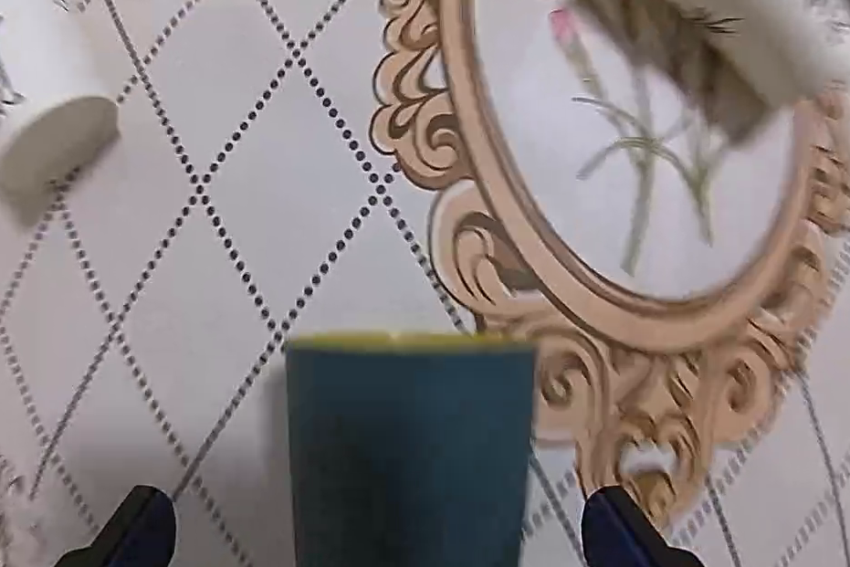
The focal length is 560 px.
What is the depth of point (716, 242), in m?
0.177
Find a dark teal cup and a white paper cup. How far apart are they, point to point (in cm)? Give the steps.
Dark teal cup: at (409, 432), depth ≈ 12.6 cm
White paper cup: at (4, 40), depth ≈ 14.2 cm
Gap across the image ≈ 18.3 cm
Depth gap = 14.2 − 12.6 = 1.6 cm
Distance = √(gap across the image² + depth gap²) = √(18.3² + 1.6²) = 18.4 cm
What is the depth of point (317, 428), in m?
0.135
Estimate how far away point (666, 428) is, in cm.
18.1
